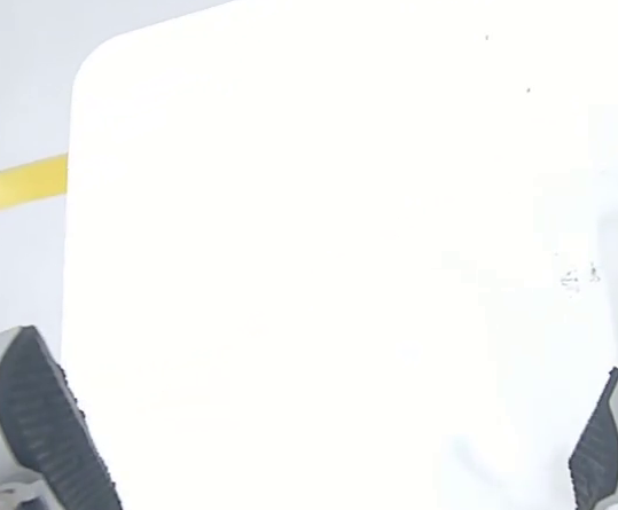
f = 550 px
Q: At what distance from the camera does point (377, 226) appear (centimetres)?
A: 40.7 centimetres
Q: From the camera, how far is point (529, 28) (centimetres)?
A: 41.7 centimetres
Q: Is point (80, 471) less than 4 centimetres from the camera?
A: No
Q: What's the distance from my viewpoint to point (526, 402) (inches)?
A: 13.3 inches
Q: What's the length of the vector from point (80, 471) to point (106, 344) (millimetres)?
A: 370 millimetres
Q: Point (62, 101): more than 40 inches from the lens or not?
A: Yes
